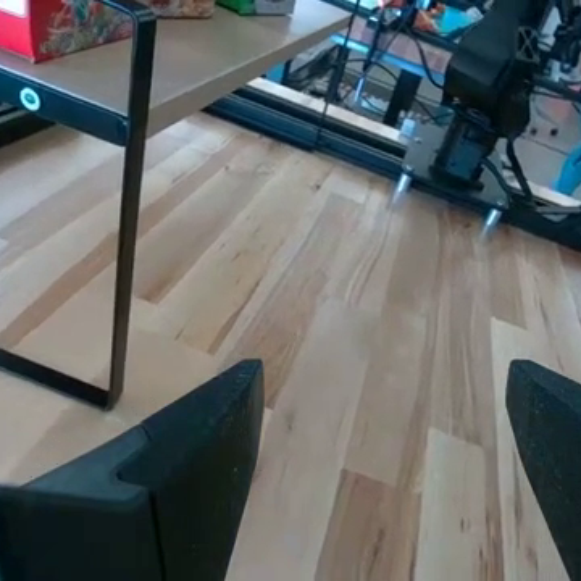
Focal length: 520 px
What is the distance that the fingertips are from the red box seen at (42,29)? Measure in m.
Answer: 0.176m
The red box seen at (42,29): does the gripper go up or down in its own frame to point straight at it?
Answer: up
